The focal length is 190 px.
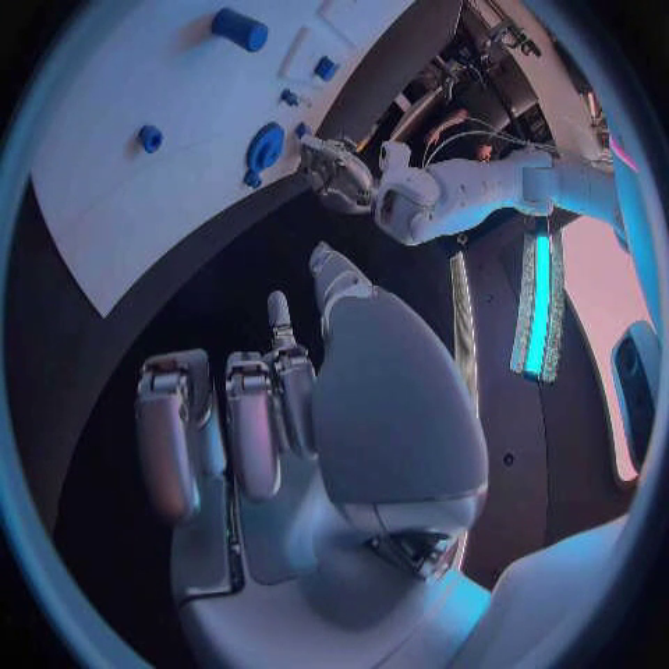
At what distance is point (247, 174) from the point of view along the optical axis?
0.213m

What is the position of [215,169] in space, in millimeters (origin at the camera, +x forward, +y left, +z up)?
(156, 127, 147)

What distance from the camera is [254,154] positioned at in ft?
0.595

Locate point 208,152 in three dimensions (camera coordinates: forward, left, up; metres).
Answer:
(0.130, 0.119, 0.144)

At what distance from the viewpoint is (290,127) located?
211 millimetres

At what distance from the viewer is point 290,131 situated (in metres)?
0.220

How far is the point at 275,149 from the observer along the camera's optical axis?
19.9cm

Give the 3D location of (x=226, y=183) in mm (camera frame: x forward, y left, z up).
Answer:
(192, 133, 156)

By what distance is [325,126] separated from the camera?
291 mm

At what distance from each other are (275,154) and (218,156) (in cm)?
8.6

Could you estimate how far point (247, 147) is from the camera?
0.569ft

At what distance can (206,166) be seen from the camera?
14.2 centimetres

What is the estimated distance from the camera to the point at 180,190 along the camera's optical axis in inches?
5.16
